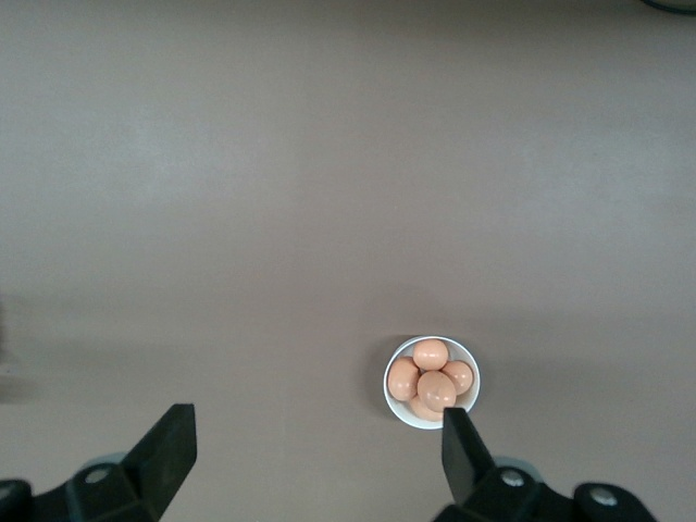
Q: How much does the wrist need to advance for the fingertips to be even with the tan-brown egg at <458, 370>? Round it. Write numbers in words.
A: thirty-four centimetres
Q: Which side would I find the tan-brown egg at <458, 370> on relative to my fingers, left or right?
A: right
